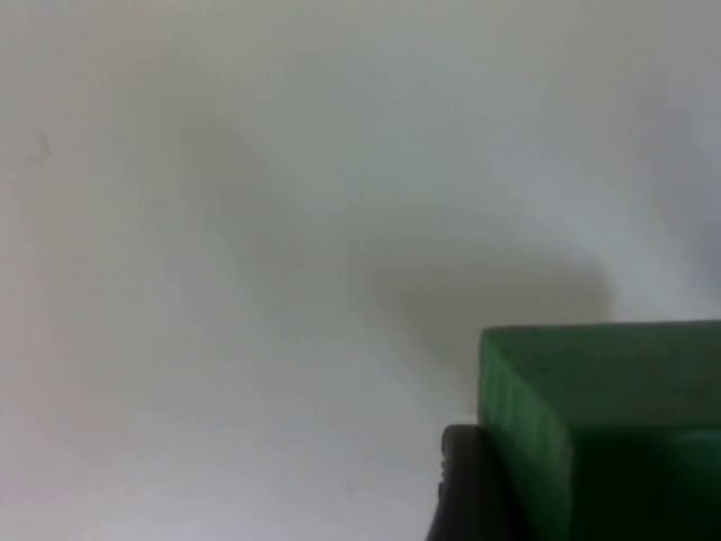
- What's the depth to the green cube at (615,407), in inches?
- I'd estimate 3.2 inches.
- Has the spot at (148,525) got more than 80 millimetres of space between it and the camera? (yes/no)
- yes
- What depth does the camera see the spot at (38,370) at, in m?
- I'd say 0.149 metres.
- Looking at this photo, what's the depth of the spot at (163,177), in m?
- Maybe 0.143 metres.
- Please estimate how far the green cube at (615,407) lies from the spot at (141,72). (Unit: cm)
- Around 10.9 centimetres.
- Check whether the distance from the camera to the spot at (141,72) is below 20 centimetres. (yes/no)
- yes
